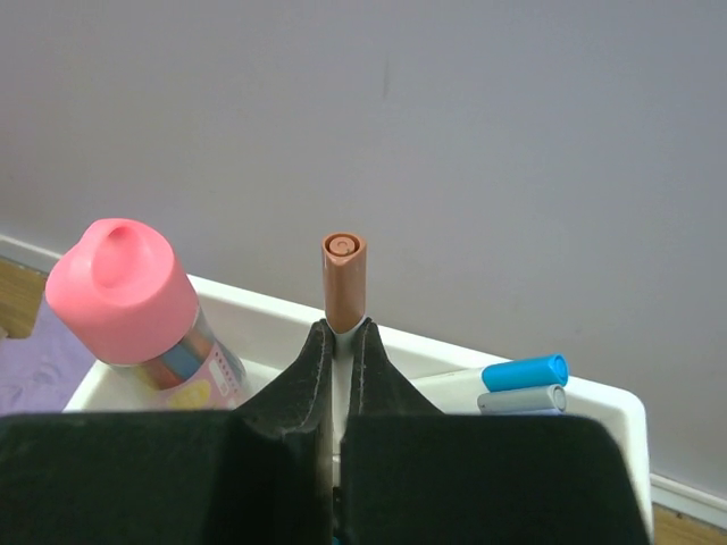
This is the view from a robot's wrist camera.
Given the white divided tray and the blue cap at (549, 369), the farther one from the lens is the white divided tray.
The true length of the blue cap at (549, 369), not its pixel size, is 3.2 centimetres.
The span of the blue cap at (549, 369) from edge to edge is 1.0 centimetres.
